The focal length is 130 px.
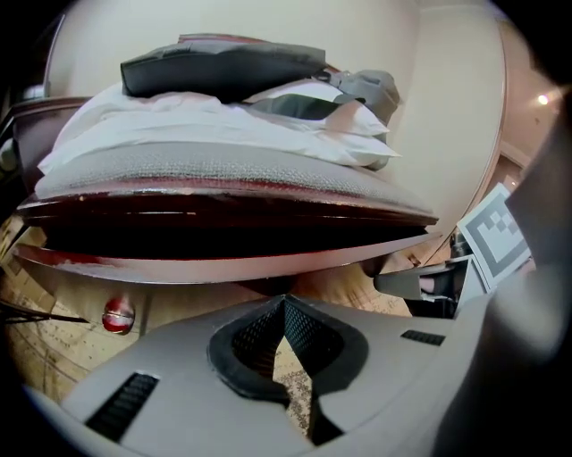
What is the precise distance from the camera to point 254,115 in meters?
0.20

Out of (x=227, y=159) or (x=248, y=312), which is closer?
(x=248, y=312)

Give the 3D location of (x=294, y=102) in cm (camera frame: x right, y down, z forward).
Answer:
(1.9, -19.3, 16.3)

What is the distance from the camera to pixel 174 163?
0.09m

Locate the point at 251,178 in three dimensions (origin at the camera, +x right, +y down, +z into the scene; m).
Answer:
(-0.024, -0.039, 0.102)

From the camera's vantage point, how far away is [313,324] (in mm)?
71

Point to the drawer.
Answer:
(224,265)

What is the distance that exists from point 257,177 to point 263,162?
1.02 inches

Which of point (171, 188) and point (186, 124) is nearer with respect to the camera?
point (171, 188)

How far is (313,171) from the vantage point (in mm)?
135

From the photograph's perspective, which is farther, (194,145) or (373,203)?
(373,203)

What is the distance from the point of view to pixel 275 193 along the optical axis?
0.317 feet

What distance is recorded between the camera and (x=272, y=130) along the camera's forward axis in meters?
0.18

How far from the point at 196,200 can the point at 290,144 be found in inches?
6.19

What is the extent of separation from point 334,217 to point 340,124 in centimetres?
19.8

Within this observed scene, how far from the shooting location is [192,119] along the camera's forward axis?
0.14 metres

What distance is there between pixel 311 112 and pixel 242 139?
12.1 cm

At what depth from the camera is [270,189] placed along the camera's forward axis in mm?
98
